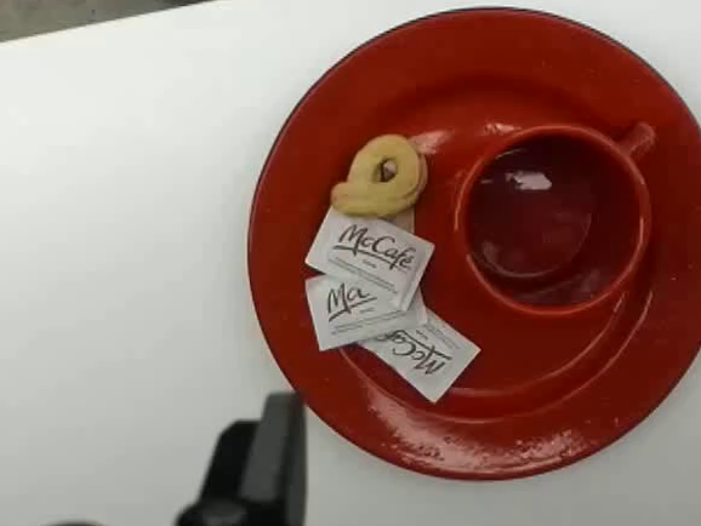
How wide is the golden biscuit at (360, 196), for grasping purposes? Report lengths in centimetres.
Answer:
4.2 centimetres
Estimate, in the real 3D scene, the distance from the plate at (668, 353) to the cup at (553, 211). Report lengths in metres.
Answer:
0.103 metres
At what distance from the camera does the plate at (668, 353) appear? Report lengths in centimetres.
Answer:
50.2 centimetres
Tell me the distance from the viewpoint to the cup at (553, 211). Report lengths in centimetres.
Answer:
49.6 centimetres
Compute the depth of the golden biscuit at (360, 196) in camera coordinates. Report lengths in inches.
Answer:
19.2 inches
